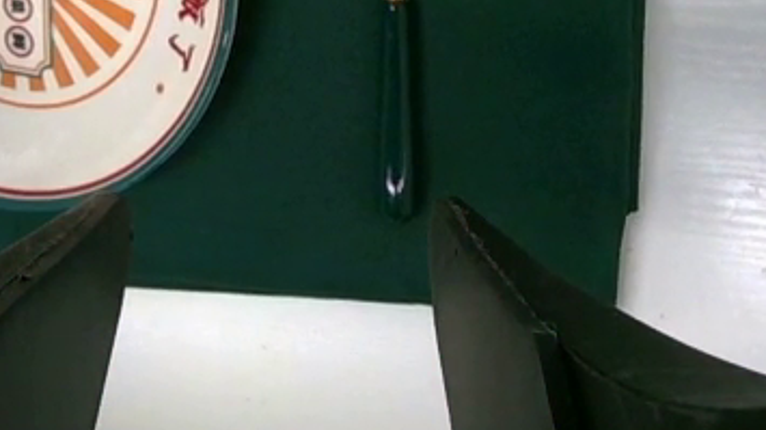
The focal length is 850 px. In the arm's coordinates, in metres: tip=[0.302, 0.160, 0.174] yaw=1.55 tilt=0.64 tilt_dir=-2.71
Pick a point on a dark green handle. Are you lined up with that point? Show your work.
Dark green handle: pixel (398, 81)
Spot straight below the gripper: (432, 33)
Error right in the picture ≈ -0.011 m
Error up in the picture ≈ -0.017 m
Picture right, in the arm's axes = (cos(yaw), sin(yaw)) = (cos(1.55), sin(1.55)) = (0.021, 1.000)
Picture up, in the arm's axes = (-sin(yaw), cos(yaw)) = (-1.000, 0.021)
Move = error right × picture right + error up × picture up = -0.011 × (0.021, 1.000) + (-0.017) × (-1.000, 0.021) = (0.017, -0.011) m
New position = tip + move = (0.302, 0.160) + (0.017, -0.011) = (0.319, 0.149) m
Length of the move = √(0.017² + (-0.011)²) = 0.02025 m
Lined up (within 0.02 m)? 0.02025 ≥ 0.02, so no
